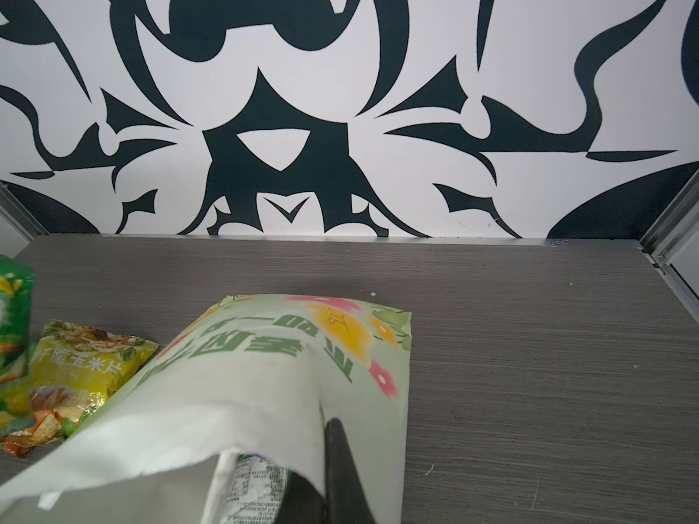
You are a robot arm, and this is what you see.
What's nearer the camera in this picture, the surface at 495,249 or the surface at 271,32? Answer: the surface at 271,32
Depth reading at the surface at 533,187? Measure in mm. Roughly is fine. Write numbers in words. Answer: four hundred sixty-seven millimetres
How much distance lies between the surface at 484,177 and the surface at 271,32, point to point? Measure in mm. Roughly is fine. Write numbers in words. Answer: three hundred fifty-two millimetres
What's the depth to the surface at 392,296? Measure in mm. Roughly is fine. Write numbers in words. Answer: four hundred thirty-three millimetres
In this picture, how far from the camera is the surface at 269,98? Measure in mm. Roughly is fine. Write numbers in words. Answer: four hundred twelve millimetres
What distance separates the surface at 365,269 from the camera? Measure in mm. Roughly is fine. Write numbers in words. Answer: four hundred seventy-one millimetres
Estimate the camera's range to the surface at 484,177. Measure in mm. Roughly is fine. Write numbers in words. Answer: four hundred sixty-four millimetres
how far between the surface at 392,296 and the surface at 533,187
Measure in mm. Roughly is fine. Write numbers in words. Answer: two hundred sixty-nine millimetres
